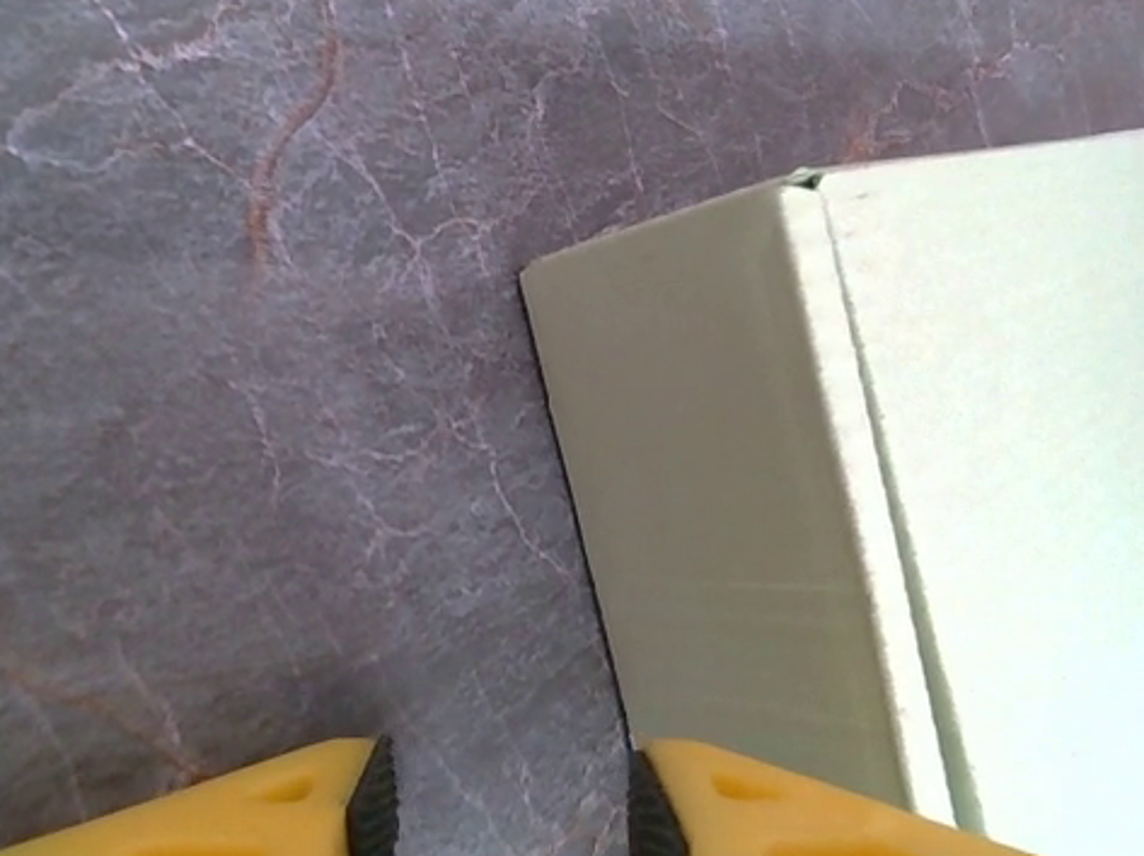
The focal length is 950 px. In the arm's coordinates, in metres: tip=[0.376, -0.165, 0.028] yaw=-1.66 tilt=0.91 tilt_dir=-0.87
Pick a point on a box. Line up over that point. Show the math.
Box: at (910, 429)
Where the gripper would land: (418, 759)
Offset right in the image: about 0.029 m
Offset up in the image: about 0.034 m
Image right, in the arm's axes = (cos(yaw), sin(yaw)) = (cos(-1.66), sin(-1.66)) = (-0.089, -0.996)
Image up, in the arm's axes = (-sin(yaw), cos(yaw)) = (0.996, -0.089)
Move = offset right * image right + offset up * image up = 0.029 * (-0.089, -0.996) + 0.034 * (0.996, -0.089) = (0.031, -0.032) m
Goal = tip + move = (0.376, -0.165) + (0.031, -0.032) = (0.407, -0.197) m
Length of the move = sqrt(0.031^2 + (-0.032)^2) = 0.045 m
Lined up to begin with (within 0.02 m)? 0.045 >= 0.02, so no
